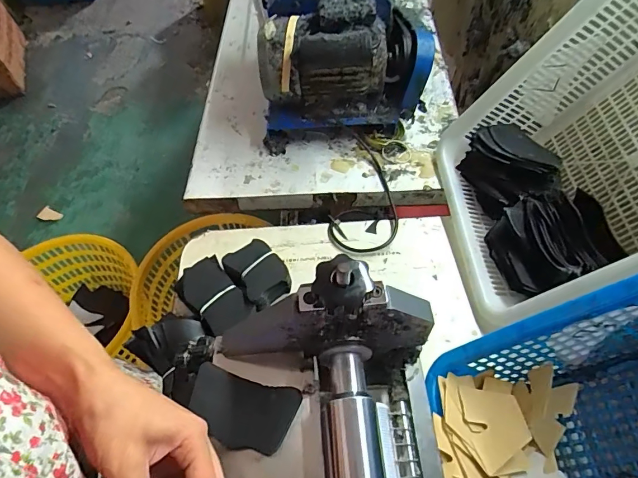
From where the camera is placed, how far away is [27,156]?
195.7 cm

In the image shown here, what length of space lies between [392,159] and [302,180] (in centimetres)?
17.0

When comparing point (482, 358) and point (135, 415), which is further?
point (482, 358)

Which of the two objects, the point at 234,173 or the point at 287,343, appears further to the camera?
the point at 234,173

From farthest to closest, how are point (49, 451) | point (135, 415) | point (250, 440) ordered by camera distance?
point (250, 440), point (135, 415), point (49, 451)

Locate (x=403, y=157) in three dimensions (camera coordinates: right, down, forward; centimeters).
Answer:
(15.6, -15.0, 76.0)

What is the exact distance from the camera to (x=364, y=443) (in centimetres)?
32.9

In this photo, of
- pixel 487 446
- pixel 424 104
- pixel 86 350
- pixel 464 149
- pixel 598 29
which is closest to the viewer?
pixel 86 350

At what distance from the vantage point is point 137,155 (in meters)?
1.964

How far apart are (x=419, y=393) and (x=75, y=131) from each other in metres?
2.157

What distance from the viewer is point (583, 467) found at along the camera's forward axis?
468mm

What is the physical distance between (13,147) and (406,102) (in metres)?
2.042

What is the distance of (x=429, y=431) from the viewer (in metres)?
0.409

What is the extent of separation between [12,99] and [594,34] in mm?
2579

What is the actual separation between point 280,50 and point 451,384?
1.774 feet

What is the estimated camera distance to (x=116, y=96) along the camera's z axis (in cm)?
217.5

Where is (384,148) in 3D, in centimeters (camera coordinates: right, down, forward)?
(12.1, -16.7, 76.6)

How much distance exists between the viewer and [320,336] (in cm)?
35.8

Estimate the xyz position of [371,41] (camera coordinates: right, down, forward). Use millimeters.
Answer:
(79, -296, 618)

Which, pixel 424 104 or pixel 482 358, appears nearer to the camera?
pixel 482 358

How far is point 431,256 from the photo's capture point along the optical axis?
669mm

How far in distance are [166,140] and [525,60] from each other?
1784 millimetres

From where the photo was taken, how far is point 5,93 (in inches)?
85.30
